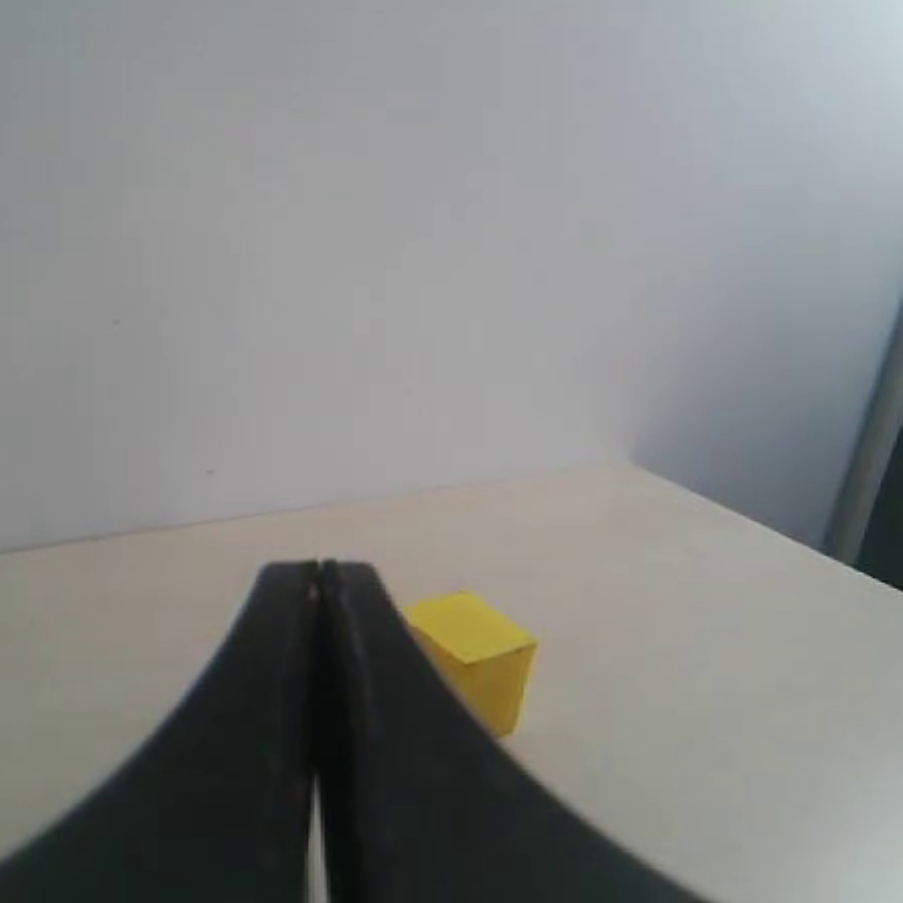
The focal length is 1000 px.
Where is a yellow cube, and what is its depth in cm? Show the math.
Location: (477, 656)
Endpoints: (437, 596), (525, 700)
Size in the image = √((525 − 437)² + (700 − 596)²) = 136 px
Actual size ≈ 7.2 cm
Depth = focal length × actual size / size in the image = 1000 × 7.2 / 136 = 52.9 cm
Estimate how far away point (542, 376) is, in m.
0.897
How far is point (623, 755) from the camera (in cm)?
56.5
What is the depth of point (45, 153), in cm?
60.3
